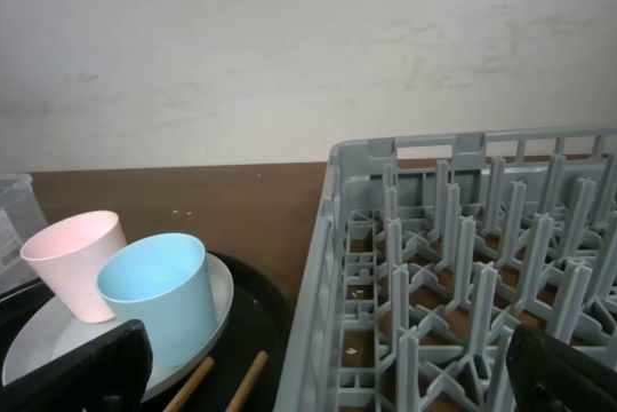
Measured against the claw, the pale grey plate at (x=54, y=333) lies left.
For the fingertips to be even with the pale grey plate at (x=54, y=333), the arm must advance 0.184 m.
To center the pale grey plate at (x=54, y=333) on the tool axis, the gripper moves 0.248 m to the left and 0.176 m down.
